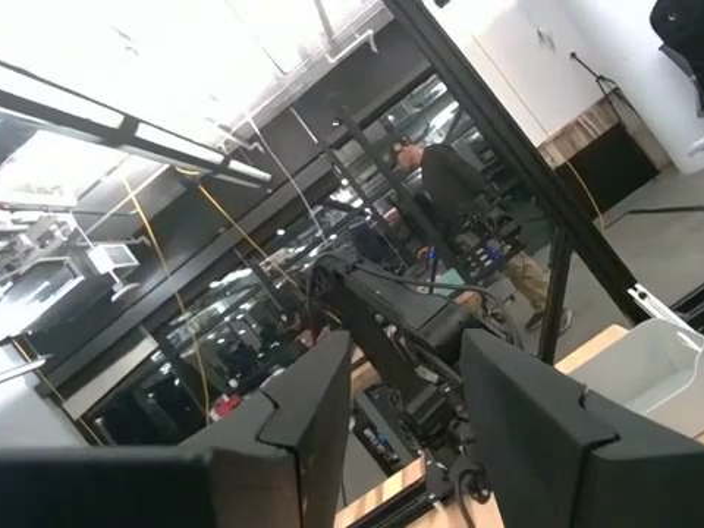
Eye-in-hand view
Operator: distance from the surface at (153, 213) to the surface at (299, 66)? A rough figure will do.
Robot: 2.0 m
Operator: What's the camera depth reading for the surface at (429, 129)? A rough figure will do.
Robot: 4.2 m
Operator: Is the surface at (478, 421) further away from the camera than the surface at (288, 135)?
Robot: no
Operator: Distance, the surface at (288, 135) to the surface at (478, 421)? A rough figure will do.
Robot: 4.7 m
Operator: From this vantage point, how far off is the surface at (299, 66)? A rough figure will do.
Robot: 4.4 m
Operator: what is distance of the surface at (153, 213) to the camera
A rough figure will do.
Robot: 4.7 m
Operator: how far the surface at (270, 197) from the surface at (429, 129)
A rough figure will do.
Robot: 1.6 m
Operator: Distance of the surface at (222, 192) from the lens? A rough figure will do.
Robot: 4.6 m
